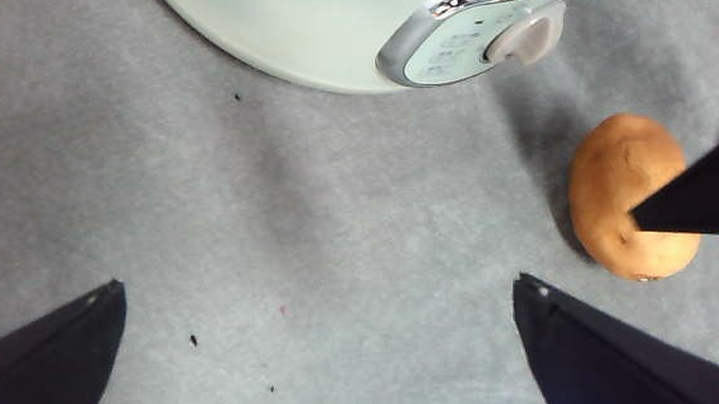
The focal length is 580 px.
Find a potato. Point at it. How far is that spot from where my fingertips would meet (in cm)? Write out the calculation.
Where the fingertips would meet: pixel (320, 296), depth ≈ 13.3 cm
Potato: pixel (630, 156), depth ≈ 31.2 cm
Forward = object depth - fingertip depth = 31.2 - 13.3 = 17.9 cm
Right of the fingertips ≈ 16.6 cm
Down from the fingertips ≈ -3.9 cm
Total distance = √(forward² + right² + down²) = √(17.9² + 16.6² + (-3.9)²) = 24.7 cm
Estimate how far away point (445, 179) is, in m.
0.330
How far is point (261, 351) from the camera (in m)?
0.273
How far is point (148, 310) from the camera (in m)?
0.264
